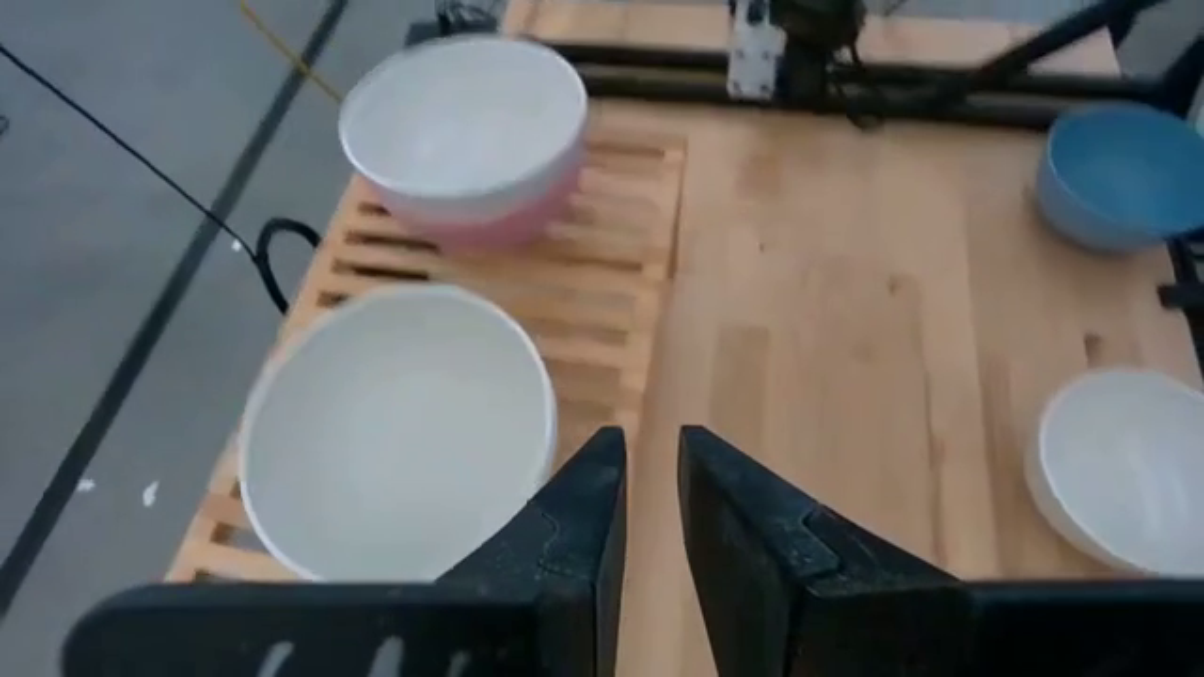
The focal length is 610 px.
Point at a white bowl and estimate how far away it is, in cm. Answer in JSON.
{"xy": [399, 431], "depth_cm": 34.1}
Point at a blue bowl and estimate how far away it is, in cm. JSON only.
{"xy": [1122, 162], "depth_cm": 60.0}
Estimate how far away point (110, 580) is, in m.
1.333
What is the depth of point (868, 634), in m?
0.046
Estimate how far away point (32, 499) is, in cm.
143.1
